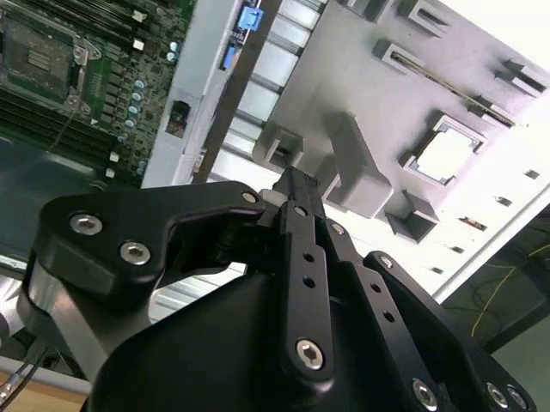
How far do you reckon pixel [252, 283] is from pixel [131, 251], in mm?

30 mm

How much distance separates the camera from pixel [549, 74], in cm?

30.1 cm

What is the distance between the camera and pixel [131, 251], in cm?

7.1 cm

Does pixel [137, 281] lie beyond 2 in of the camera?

yes

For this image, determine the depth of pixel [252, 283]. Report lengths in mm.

86 mm

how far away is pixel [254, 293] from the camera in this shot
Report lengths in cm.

8.3 cm

